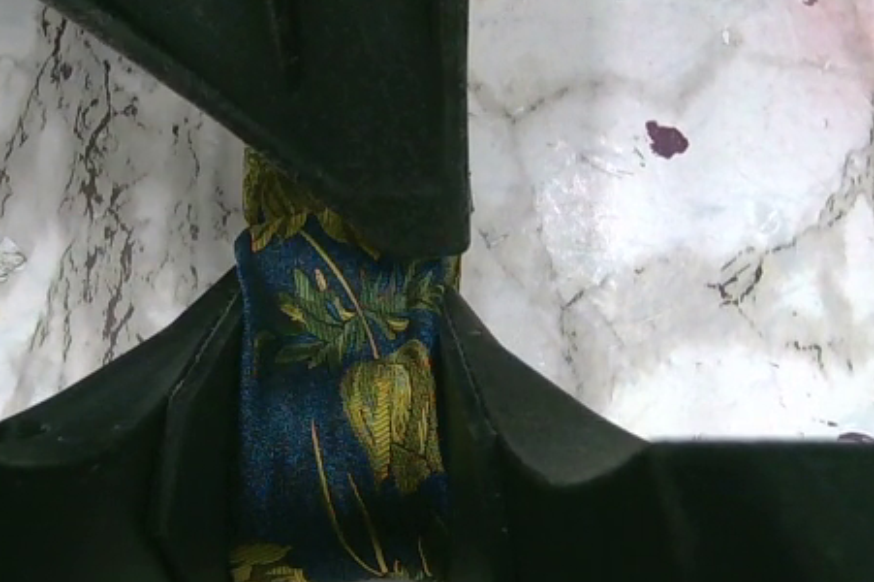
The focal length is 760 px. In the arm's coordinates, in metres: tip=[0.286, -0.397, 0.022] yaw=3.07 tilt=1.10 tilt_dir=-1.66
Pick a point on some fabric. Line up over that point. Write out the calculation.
Fabric: at (342, 456)
Spot straight below the gripper: (346, 304)
Gap right in the image: about 0.000 m
Gap up in the image: about -0.026 m
Image right, in the arm's axes = (cos(yaw), sin(yaw)) = (cos(3.07), sin(3.07)) = (-0.997, 0.072)
Image up, in the arm's axes = (-sin(yaw), cos(yaw)) = (-0.072, -0.997)
Move = gap right * image right + gap up * image up = 0.000 * (-0.997, 0.072) + (-0.026) * (-0.072, -0.997) = (0.002, 0.026) m
New position = tip + move = (0.286, -0.397) + (0.002, 0.026) = (0.288, -0.371) m
Distance to move = sqrt(0.002^2 + 0.026^2) = 0.026 m
Already lined up (within 0.02 m)? 0.026 >= 0.02, so no
